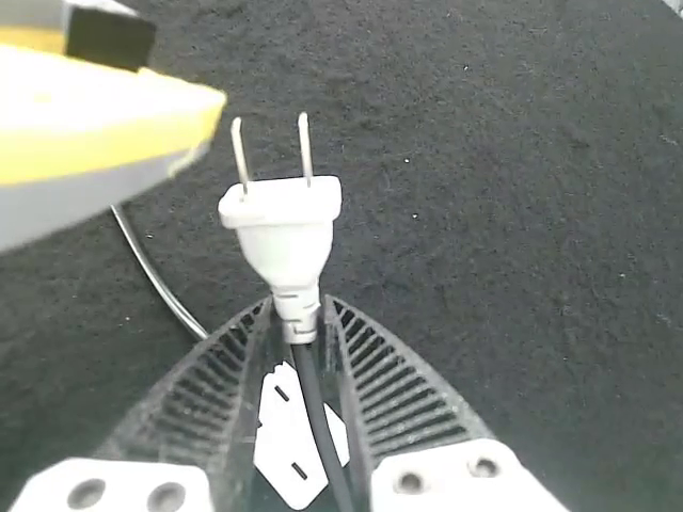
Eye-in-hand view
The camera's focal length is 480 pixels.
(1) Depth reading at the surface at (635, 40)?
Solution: Its depth is about 312 mm.
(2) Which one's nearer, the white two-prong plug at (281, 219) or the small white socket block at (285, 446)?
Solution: I'd say the white two-prong plug.
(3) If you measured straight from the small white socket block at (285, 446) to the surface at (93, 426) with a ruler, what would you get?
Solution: Around 66 mm, point to point.
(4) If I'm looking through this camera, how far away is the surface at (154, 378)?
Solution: Its depth is about 177 mm.
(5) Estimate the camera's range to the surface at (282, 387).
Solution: 176 mm or so.
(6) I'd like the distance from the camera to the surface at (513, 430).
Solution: Roughly 199 mm.
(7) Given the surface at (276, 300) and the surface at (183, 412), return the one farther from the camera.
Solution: The surface at (276, 300) is the more distant one.
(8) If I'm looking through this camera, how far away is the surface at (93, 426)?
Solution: About 167 mm from the camera.
